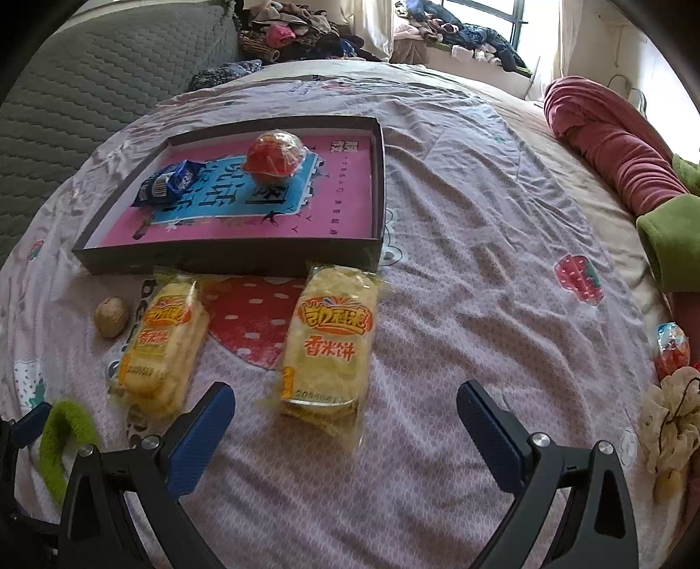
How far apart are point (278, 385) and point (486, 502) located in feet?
0.382

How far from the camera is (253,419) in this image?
0.389 ft

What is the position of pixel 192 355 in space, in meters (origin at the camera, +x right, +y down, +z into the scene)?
(-0.087, 0.028, 0.131)

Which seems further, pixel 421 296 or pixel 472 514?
pixel 421 296

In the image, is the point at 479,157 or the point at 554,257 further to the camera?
the point at 479,157

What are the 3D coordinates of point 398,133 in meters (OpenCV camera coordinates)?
(0.066, -0.225, 0.294)

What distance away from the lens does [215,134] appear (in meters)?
0.282

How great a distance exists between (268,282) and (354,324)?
3.03 inches

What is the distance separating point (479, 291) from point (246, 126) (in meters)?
0.338

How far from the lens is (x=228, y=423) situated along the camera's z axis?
10.3 centimetres

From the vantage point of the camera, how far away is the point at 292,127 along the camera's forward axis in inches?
11.12

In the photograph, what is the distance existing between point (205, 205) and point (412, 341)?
0.218 metres

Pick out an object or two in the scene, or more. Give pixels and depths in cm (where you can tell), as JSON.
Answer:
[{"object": "cream scrunchie", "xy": [670, 420]}, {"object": "wrapped red ball", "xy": [274, 153], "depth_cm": 18.5}, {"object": "walnut", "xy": [112, 317]}, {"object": "dark tray", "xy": [232, 258], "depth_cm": 16.4}, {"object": "rolled pink blanket", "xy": [613, 140]}, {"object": "green cloth", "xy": [670, 241]}]

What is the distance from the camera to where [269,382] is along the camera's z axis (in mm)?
132

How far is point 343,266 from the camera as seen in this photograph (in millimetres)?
149

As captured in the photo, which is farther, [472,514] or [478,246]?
[478,246]

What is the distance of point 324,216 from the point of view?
204 mm

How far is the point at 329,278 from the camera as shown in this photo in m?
0.142
